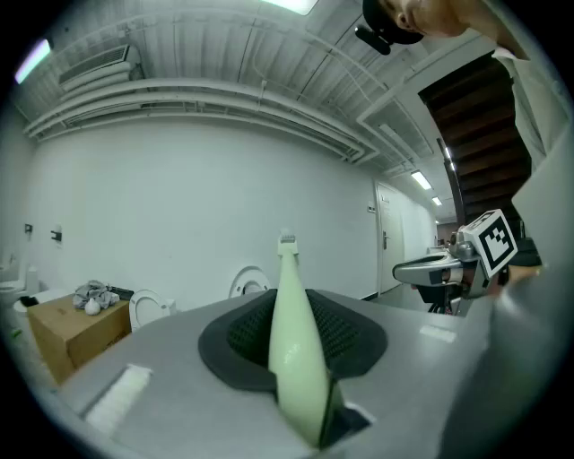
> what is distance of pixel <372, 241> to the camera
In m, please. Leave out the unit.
1.99
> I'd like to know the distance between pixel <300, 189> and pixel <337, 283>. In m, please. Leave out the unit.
1.26
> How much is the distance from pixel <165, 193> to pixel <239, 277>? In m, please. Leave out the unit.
1.02
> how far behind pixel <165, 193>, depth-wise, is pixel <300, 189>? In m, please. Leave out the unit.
0.56
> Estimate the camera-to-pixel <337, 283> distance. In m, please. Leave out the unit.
1.60
